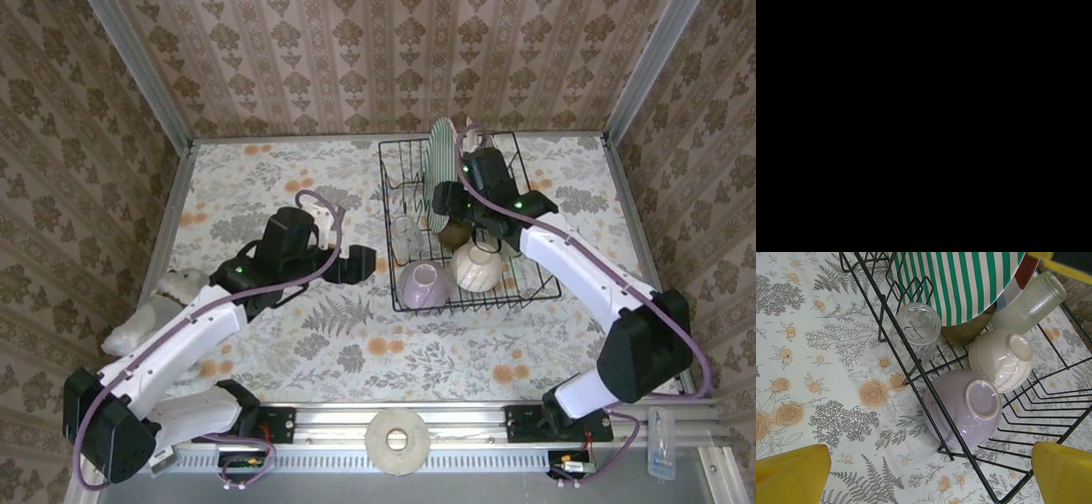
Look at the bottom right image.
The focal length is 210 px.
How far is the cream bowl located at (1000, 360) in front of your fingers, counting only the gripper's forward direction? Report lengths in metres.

0.223 m.

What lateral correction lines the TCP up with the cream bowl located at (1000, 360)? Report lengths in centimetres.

Right by 11.1 cm.

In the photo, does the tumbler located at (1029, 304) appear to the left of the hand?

No.

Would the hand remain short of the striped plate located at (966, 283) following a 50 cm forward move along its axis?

No.

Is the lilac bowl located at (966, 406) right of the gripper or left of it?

Right.

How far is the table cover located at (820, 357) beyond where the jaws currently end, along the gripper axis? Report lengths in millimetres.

200 mm.

